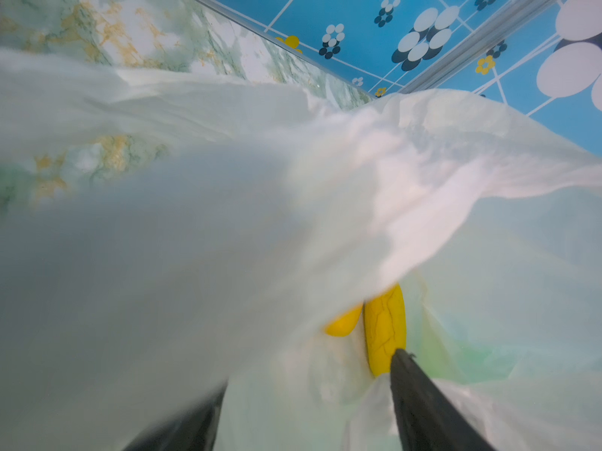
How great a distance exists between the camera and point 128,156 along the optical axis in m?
0.211

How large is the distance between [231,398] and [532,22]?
0.812 m

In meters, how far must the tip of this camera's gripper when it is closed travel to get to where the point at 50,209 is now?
0.194

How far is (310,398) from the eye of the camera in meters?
0.253

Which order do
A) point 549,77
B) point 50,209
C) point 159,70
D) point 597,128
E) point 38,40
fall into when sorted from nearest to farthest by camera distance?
point 50,209 < point 38,40 < point 159,70 < point 597,128 < point 549,77

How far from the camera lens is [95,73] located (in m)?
0.211

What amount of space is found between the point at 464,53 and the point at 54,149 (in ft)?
2.492

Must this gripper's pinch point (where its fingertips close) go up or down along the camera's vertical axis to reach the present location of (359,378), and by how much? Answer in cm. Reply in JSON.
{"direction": "down", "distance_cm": 12.0}

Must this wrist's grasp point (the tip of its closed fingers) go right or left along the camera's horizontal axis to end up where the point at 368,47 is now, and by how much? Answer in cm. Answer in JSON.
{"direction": "right", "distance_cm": 14.3}

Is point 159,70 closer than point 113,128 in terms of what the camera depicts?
No

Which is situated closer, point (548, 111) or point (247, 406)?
point (247, 406)

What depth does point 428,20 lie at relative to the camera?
49.2 centimetres

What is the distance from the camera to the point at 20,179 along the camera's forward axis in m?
0.168

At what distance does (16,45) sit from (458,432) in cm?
32.1

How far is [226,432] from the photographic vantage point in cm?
20.0

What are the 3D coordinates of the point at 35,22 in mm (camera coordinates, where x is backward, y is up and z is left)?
(-196, 146, 203)

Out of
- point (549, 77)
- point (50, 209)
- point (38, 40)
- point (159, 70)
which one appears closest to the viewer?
point (50, 209)

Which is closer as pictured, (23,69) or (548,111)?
(23,69)

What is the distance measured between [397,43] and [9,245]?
2.154ft

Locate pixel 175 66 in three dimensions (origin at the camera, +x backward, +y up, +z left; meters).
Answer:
(-0.262, 0.156, 0.130)

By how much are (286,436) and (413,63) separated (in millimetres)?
715

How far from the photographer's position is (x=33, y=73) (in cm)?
18.6

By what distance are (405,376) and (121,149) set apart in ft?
0.801

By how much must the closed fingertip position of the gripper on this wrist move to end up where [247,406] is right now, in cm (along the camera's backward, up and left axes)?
(-11.9, -9.3, 4.6)

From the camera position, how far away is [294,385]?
9.68 inches

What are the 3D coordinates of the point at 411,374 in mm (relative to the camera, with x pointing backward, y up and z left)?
(-83, -46, -37)

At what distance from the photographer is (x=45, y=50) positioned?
195 millimetres
